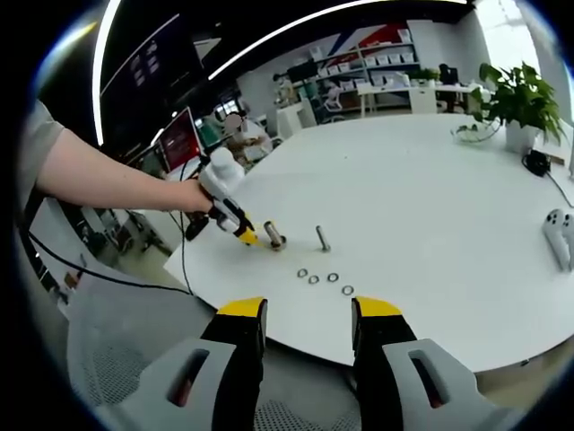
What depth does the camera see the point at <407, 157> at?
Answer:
About 0.51m.
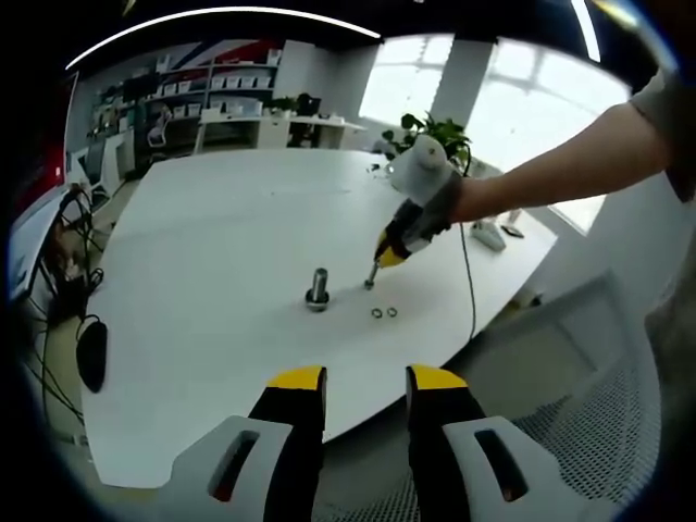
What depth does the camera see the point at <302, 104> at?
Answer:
About 3.02m.
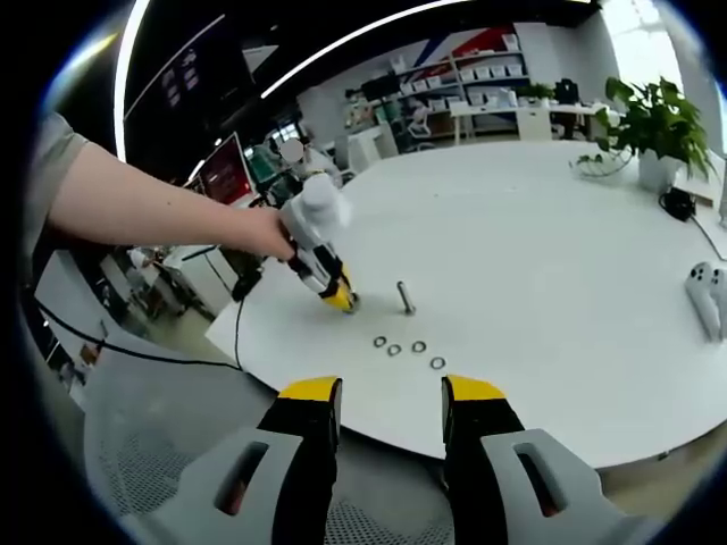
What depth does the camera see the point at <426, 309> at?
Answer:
About 0.35m.
